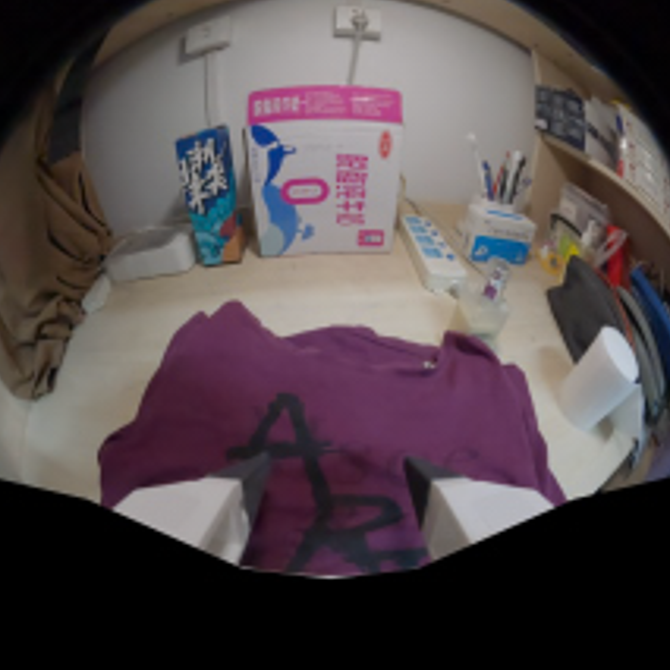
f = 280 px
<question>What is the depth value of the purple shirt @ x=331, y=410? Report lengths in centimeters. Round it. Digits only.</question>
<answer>23</answer>
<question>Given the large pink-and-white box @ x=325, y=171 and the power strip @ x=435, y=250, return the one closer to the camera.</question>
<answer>large pink-and-white box</answer>
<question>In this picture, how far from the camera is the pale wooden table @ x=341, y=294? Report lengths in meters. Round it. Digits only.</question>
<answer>0.37</answer>
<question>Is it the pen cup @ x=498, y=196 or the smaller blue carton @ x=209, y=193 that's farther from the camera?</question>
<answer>pen cup</answer>
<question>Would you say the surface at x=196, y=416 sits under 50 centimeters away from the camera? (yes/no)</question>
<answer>yes</answer>
